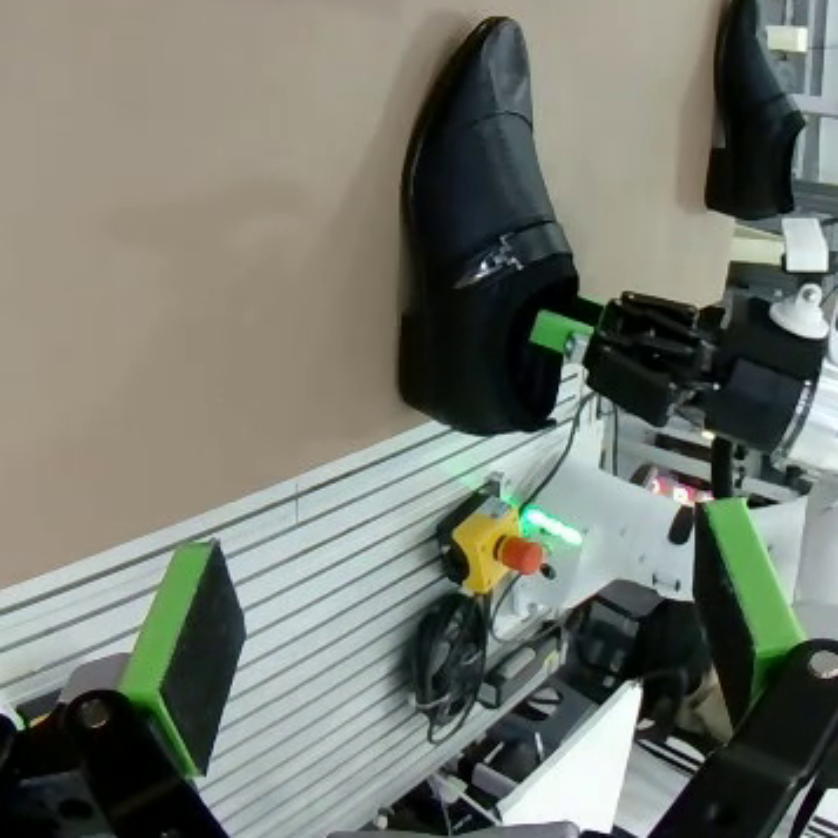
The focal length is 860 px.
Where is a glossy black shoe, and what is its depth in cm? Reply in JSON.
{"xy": [487, 247], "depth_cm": 51.1}
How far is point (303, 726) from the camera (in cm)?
79.3
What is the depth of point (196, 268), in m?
0.425
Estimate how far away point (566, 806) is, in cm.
116.7
